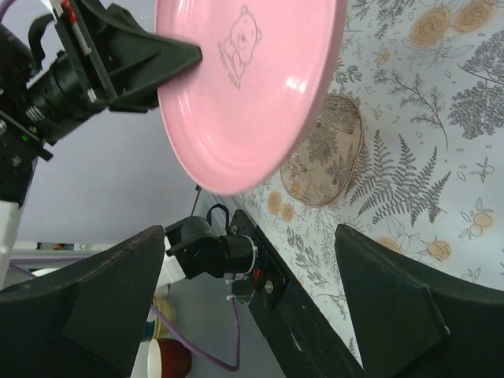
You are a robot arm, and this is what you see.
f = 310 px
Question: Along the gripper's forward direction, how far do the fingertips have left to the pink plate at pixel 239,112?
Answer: Something like 9.7 centimetres.

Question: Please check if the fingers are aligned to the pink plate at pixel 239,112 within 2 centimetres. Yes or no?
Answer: Yes.

